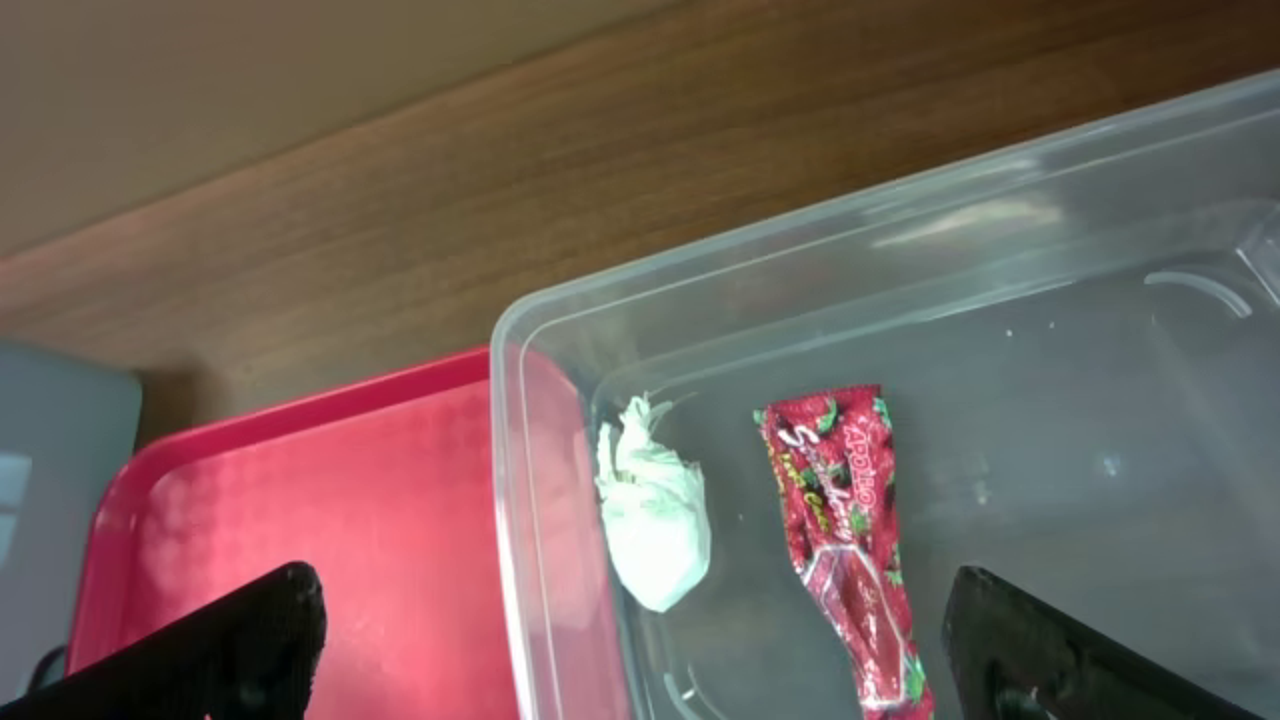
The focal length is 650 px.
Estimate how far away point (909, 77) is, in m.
0.361
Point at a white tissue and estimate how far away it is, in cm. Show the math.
Pixel: (651, 483)
Endpoints: (637, 399), (668, 606)
Size in the image = sqrt((668 - 637)**2 + (606 - 399)**2) = 209 px
Real size ~ 8.9 cm
Depth = focal length * real size / size in the image = 650 * 8.9 / 209 = 27.7 cm
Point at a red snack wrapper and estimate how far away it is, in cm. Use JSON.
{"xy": [829, 431], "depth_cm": 28.2}
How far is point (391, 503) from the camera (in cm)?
33.9
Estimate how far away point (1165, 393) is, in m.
0.266
